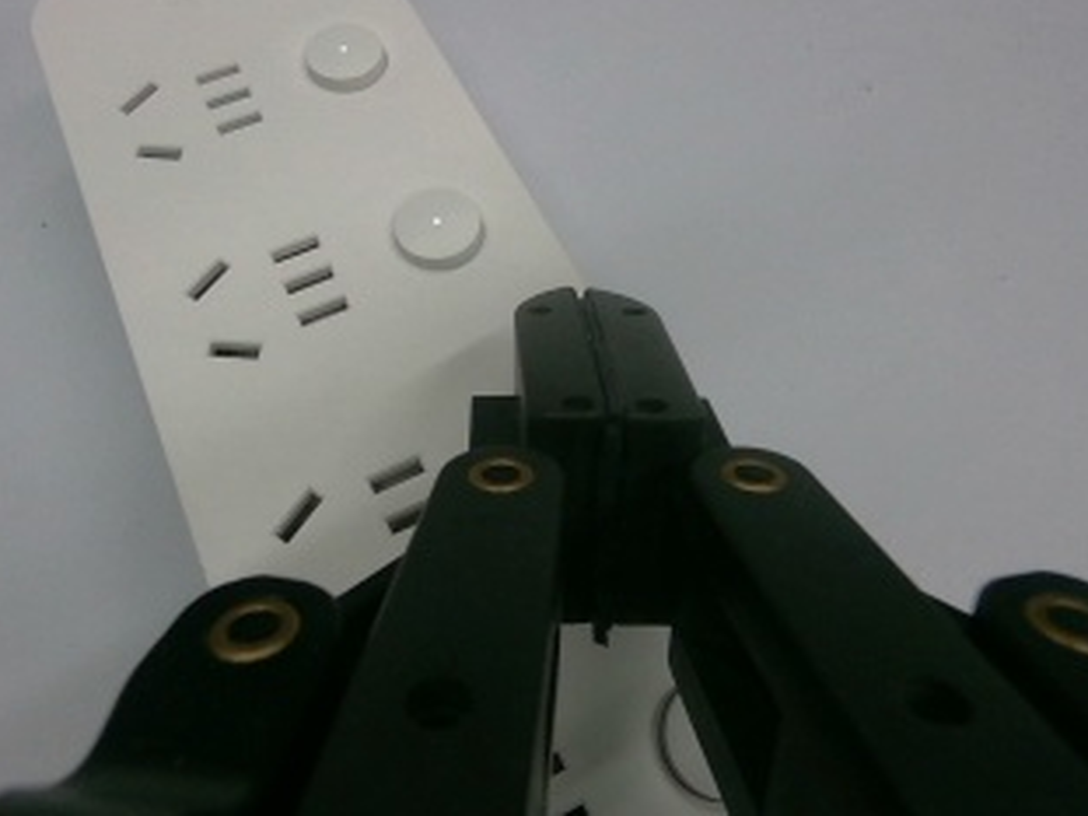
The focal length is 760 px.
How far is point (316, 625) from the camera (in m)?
0.062
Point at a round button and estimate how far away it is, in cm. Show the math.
Location: (435, 232)
Endpoints: (407, 197), (471, 262)
Size in pixels = sqrt((471 - 407)^2 + (262 - 197)^2) = 91 px
True size: about 1.5 cm
Depth = focal length * true size / size in pixels = 760 * 1.5 / 91 = 12.5 cm
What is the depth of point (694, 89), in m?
0.182
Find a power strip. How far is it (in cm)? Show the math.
Location: (222, 201)
Endpoints: (120, 310), (520, 182)
Size in pixels = sqrt((520 - 120)^2 + (310 - 182)^2) = 420 px
True size: about 6.7 cm
Depth = focal length * true size / size in pixels = 760 * 6.7 / 420 = 12.1 cm
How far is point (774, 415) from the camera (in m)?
0.148
